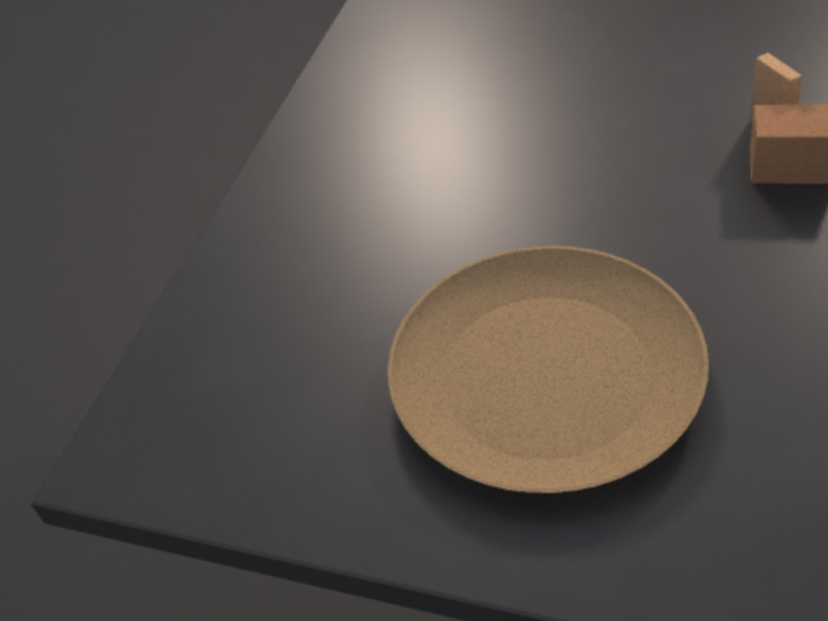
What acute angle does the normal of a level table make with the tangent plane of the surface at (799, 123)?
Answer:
90°.
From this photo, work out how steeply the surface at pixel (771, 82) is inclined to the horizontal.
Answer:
90°.
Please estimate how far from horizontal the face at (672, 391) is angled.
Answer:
23°.
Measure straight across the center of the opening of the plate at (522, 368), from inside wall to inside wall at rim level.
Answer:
22 centimeters.
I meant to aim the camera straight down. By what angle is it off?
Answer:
43°.
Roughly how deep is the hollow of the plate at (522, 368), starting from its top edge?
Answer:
2 centimeters.
